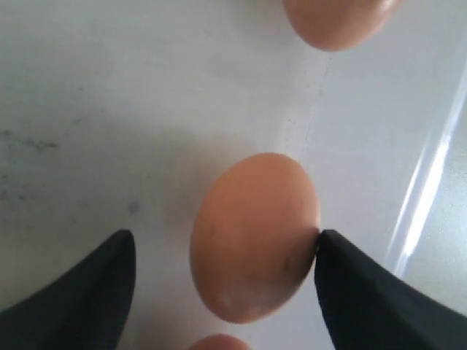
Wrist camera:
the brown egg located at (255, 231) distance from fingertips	19 mm
